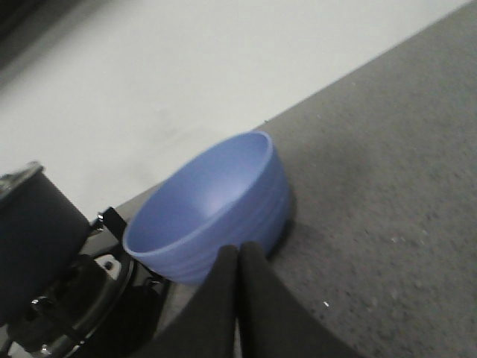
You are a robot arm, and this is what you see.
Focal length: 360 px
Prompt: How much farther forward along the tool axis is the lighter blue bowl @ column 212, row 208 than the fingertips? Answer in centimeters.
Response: 23.7 centimeters.

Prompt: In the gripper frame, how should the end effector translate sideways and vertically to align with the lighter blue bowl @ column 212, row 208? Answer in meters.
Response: 0.026 meters left / 0.095 meters down.

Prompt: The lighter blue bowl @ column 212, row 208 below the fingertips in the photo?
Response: No.

